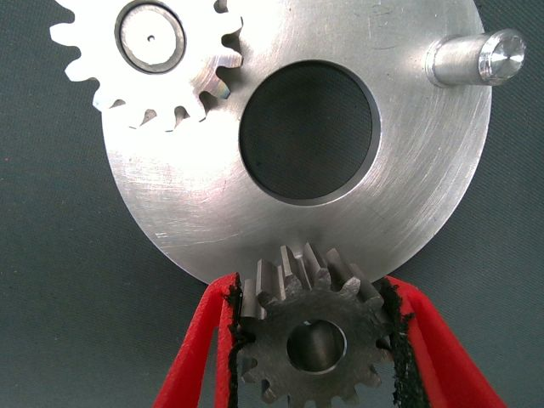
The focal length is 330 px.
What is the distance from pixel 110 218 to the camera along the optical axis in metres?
0.12

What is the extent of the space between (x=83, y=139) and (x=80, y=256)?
0.04 m

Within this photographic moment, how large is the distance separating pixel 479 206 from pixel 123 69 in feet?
0.48

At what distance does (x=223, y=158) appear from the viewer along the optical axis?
0.376 feet

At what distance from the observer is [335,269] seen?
0.09m

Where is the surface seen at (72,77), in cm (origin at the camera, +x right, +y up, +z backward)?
(-4.9, 3.1, -7.7)

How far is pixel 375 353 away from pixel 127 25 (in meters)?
0.10

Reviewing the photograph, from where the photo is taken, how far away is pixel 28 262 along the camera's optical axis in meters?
0.12

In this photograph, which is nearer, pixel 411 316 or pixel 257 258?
pixel 411 316

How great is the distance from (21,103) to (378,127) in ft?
0.40

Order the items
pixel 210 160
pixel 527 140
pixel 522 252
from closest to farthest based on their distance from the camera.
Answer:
pixel 210 160 → pixel 527 140 → pixel 522 252

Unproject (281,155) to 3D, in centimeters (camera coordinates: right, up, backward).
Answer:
(0.2, 2.0, -12.4)

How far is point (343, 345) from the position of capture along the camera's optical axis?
0.09 m

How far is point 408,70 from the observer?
114mm

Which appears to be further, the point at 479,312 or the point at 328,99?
the point at 479,312

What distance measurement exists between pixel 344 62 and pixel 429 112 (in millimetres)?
37

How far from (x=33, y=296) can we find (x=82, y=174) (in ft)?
0.18

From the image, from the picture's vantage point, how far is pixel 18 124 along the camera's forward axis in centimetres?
10.7

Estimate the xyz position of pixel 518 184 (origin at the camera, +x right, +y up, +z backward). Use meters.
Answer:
(0.107, 0.010, -0.145)

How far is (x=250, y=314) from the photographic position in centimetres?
8.3

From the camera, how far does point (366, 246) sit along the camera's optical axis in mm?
136

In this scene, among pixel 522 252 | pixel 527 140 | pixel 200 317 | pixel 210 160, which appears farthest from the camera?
pixel 522 252

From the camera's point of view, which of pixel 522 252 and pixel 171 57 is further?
pixel 522 252
